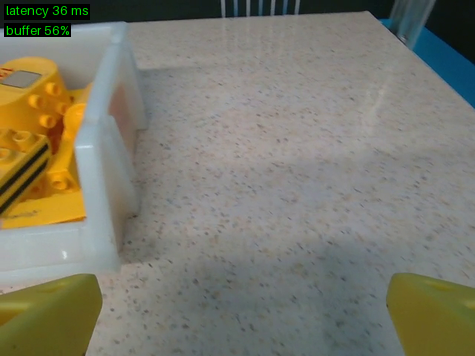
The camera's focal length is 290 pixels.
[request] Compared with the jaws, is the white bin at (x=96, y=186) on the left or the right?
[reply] left
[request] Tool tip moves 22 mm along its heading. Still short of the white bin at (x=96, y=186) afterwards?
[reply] yes
